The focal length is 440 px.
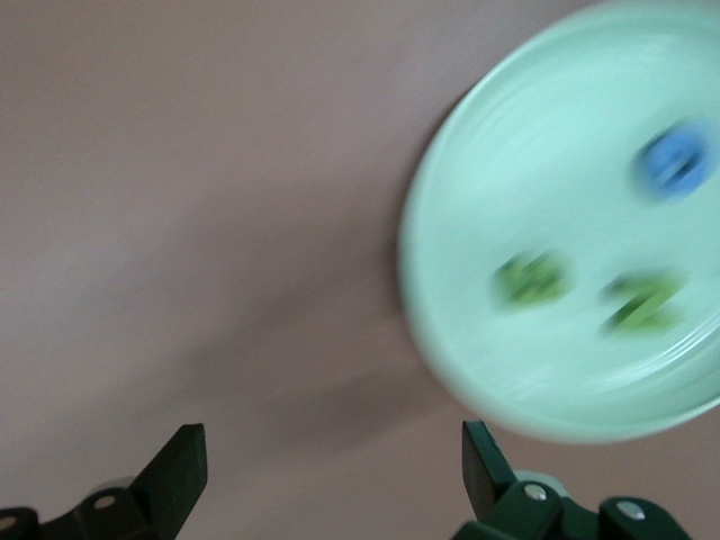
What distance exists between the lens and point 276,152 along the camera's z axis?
0.210m

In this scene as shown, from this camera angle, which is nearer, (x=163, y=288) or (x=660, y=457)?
(x=163, y=288)

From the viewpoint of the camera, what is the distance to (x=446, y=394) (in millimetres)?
243

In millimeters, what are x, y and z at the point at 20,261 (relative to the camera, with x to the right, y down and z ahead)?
(-178, -5, 224)

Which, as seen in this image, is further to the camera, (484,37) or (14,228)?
(14,228)

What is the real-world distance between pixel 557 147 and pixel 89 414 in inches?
11.38

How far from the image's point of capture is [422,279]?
205 mm

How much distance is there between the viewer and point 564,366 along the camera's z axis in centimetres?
23.2

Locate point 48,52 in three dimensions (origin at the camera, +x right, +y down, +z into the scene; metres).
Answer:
(-0.145, -0.101, 0.199)

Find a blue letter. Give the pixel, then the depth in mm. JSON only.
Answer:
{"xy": [677, 161], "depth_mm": 205}

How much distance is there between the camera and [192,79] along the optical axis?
20.2 centimetres

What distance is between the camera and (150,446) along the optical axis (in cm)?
25.2

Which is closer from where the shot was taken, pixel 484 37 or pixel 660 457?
pixel 484 37

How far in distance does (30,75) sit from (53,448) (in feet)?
0.667

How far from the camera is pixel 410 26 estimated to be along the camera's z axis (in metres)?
0.196

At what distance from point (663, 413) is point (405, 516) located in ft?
0.512

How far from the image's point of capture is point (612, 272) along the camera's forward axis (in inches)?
8.71

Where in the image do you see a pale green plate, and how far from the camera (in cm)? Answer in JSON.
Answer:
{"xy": [506, 146], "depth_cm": 20.5}

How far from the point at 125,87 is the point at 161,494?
18.0cm
